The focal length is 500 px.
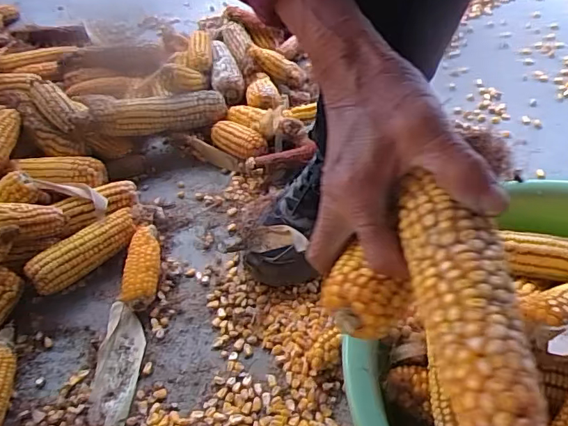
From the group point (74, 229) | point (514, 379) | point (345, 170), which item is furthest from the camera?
point (74, 229)

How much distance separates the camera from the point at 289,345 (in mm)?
493

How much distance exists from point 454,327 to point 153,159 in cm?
57.6

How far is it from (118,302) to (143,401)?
123 mm

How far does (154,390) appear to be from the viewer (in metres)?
0.473

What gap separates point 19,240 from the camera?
21.01 inches

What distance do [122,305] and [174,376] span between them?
0.340 feet

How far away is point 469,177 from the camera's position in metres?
0.244

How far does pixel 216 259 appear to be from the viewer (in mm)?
586

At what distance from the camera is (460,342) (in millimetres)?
210

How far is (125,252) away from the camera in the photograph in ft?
1.918

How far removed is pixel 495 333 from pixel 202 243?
0.441 m

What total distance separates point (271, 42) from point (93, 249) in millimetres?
493

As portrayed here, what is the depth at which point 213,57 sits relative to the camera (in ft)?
2.637

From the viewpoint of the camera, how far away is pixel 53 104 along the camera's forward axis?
68.6 cm

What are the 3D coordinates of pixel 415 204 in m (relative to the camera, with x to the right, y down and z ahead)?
(0.069, -0.004, 0.263)

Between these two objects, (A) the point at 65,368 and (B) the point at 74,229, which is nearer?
(A) the point at 65,368

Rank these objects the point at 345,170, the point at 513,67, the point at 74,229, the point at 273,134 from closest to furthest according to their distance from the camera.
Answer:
1. the point at 345,170
2. the point at 74,229
3. the point at 273,134
4. the point at 513,67

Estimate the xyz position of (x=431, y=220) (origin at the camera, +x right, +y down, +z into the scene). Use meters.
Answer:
(0.073, 0.004, 0.250)

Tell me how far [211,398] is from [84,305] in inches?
7.55

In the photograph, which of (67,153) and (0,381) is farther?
(67,153)

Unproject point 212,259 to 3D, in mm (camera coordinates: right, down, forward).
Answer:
(-85, 55, 586)

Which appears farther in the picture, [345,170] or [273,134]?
[273,134]
